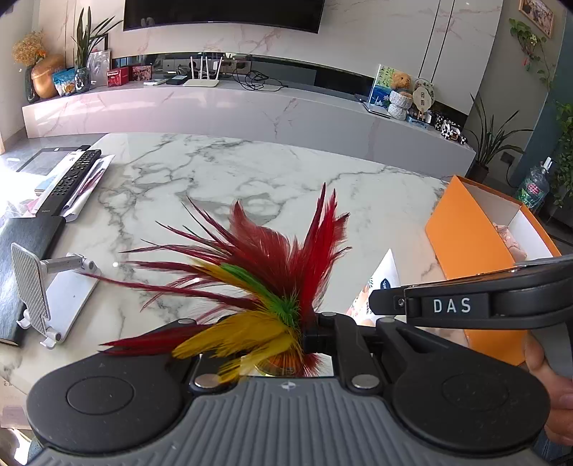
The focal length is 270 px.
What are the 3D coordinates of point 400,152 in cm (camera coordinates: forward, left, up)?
(147.8, -68.9, 53.3)

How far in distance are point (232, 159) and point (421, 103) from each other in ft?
4.805

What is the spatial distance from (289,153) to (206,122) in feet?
3.566

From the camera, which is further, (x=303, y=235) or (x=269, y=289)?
(x=303, y=235)

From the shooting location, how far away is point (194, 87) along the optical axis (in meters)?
1.248

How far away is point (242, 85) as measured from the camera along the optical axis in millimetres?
1329

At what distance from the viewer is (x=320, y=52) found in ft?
4.289

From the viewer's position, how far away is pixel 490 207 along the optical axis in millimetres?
389

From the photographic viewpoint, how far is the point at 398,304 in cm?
14.0

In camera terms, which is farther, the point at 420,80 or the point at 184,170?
the point at 420,80

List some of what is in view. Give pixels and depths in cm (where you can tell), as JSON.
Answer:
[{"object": "phone stand", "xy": [47, 287]}, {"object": "long marble counter", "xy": [233, 108], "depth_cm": 134.1}, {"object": "feather shuttlecock", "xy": [272, 283], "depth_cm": 11.9}, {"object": "dark notebook", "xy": [42, 234]}, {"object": "remote control", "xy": [70, 181], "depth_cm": 35.2}]

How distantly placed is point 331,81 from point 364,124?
410 mm

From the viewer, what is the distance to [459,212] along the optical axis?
0.337m

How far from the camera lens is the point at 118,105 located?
4.186ft

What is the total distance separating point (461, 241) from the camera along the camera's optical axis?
32.7 cm

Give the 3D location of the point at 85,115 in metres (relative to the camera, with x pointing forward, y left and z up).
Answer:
(1.282, 1.382, 0.848)

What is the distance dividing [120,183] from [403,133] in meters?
1.496

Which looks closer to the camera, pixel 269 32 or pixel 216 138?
pixel 216 138
